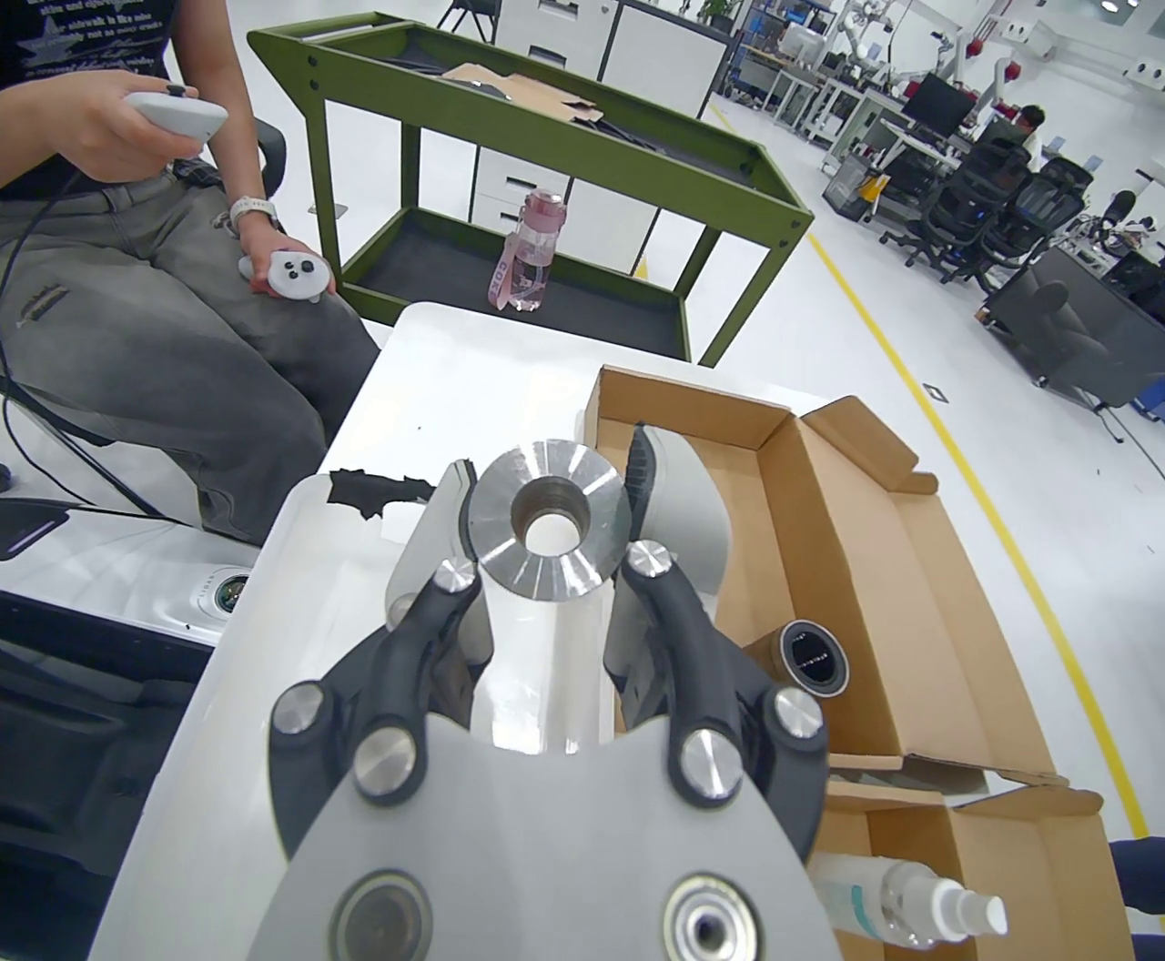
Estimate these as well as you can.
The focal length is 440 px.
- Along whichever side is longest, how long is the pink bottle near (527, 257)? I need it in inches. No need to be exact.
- Roughly 9 in at its longest.
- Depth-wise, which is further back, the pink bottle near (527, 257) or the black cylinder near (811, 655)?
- The pink bottle, by depth.
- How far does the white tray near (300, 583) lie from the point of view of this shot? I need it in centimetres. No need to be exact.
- I'd say 31 cm.
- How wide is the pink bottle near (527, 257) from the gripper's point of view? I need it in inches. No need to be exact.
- Around 4 in, I'd say.
